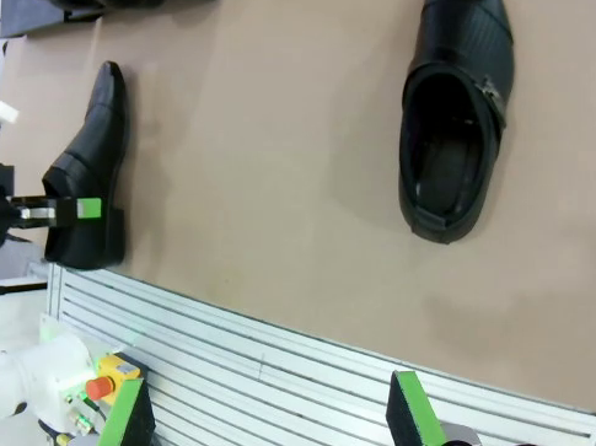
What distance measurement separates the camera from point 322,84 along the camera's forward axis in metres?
0.45

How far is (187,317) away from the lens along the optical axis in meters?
0.69

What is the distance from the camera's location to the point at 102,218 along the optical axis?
51.0 cm

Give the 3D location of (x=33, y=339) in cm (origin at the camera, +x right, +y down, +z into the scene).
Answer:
(-71.8, 31.0, 104.1)

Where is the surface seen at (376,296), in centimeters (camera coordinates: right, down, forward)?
(7.6, 7.0, 42.3)

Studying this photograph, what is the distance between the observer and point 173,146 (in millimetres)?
523

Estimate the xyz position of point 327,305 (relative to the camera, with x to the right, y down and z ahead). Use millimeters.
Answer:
(30, 82, 443)

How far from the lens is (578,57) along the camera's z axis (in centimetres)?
34.0

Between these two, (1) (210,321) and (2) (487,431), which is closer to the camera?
(2) (487,431)

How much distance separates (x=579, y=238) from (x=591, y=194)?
4.1 centimetres

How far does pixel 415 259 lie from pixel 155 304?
0.47 meters

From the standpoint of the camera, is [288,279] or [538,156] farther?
[288,279]

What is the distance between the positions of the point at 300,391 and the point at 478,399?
9.77 inches

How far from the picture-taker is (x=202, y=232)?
505mm

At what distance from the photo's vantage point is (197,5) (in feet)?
1.68

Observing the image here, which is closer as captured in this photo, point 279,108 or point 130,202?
point 279,108

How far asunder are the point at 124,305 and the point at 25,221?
1.263 feet

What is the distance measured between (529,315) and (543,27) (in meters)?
0.27

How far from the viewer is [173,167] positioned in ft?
1.72

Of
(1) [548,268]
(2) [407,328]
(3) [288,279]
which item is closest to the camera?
(1) [548,268]

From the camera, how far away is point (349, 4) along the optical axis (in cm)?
43.2

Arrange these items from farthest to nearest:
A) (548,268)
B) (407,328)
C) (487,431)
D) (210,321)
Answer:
(210,321), (487,431), (407,328), (548,268)
